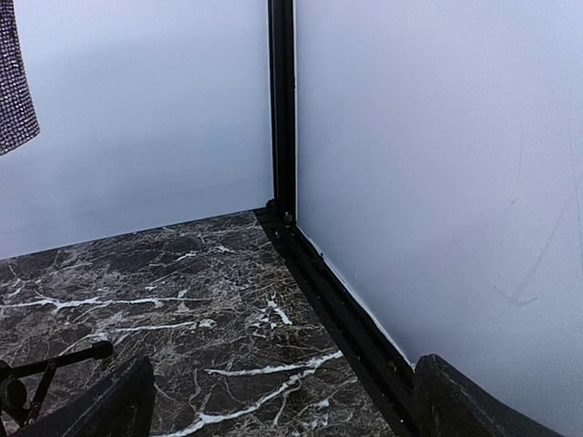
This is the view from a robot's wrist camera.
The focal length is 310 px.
If the end effector should aim straight at the black corner post seen at (282,59), what in-plane move is needed?
Answer: Left: 0.1 in and up: 4.7 in
In the direction the gripper is pointing, how far off is the black corner post seen at (282,59)?
Answer: Around 16.4 in
